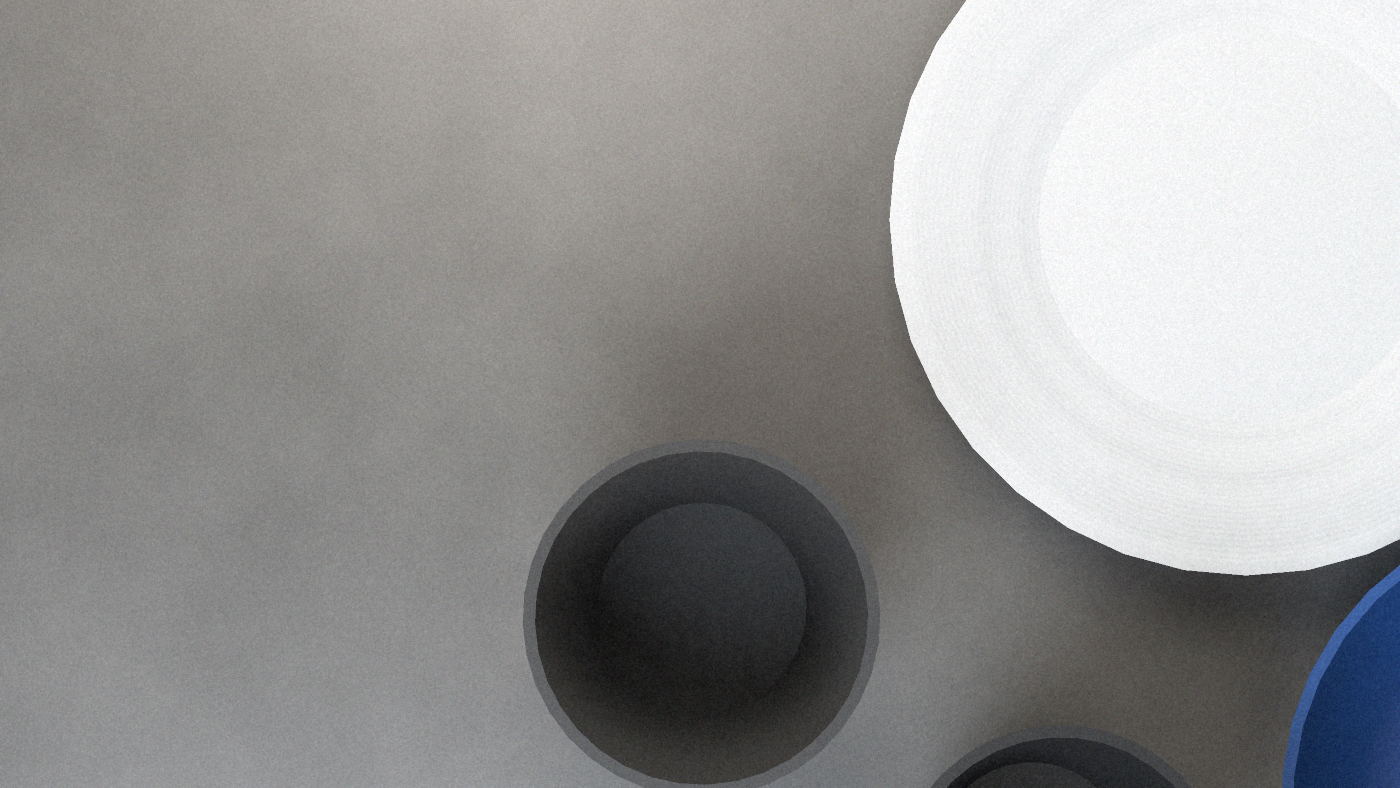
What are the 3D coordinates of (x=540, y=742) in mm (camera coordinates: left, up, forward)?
(42, -92, 1054)

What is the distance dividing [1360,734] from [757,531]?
6.53 inches

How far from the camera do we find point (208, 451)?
41.57 inches

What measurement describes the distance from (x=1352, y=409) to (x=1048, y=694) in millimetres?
110

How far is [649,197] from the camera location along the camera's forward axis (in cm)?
105.7

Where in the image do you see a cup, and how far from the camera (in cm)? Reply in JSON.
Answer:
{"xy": [701, 616], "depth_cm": 105.1}

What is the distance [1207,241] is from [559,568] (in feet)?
0.648

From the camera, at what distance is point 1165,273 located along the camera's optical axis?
1052mm

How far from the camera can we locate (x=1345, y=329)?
1.052 metres

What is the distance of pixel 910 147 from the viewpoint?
1038mm

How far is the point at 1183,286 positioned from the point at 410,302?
0.204 metres

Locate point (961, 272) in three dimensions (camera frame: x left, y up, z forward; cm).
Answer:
(-6.8, 3.2, 104.3)

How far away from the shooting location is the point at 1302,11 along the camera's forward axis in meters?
1.051

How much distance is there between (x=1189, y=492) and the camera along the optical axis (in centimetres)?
104.3

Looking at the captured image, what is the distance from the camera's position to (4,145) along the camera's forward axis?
1.058 metres
